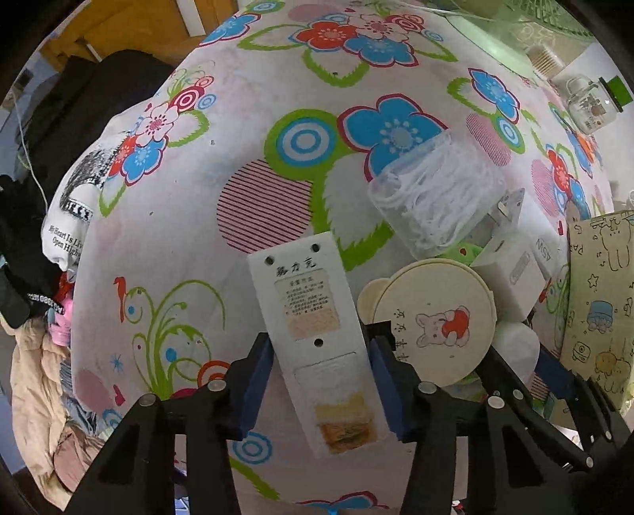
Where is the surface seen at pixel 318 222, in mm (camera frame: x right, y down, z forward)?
(-1, -31, 136)

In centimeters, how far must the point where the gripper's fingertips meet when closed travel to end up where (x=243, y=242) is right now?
6.9

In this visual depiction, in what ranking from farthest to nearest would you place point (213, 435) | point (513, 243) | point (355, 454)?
point (355, 454) → point (513, 243) → point (213, 435)

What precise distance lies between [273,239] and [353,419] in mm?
108

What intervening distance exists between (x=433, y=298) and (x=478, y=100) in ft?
0.69

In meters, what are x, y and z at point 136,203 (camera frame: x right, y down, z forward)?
(-0.128, -0.051, 0.129)

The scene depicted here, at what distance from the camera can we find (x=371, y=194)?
13.9cm

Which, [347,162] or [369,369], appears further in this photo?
[347,162]

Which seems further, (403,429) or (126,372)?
(126,372)

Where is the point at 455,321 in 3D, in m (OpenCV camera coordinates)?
(0.076, 0.025, 0.120)

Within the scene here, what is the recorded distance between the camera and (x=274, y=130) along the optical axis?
138mm

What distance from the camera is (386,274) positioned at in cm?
13.7

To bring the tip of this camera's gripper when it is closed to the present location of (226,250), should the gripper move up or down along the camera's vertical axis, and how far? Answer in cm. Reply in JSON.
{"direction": "up", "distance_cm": 5.0}

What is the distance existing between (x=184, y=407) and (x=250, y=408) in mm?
25

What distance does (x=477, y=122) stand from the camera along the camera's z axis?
0.15m

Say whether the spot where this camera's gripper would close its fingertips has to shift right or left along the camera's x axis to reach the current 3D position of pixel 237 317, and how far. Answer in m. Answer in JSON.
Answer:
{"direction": "left", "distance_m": 0.046}

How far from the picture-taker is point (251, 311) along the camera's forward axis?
0.13 meters

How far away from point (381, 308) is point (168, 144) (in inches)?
7.12

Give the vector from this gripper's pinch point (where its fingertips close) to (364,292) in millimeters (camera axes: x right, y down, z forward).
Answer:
(25, -26, 1)

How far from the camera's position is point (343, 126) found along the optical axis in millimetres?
141

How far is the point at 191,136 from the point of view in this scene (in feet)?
0.44

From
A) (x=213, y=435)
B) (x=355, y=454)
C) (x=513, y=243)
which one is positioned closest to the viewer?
(x=213, y=435)

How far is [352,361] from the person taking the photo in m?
0.11

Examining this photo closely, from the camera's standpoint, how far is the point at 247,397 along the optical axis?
76 mm

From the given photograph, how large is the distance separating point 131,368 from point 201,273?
9.0 cm

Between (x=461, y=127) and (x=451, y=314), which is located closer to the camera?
(x=451, y=314)

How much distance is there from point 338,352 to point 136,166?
0.19 m
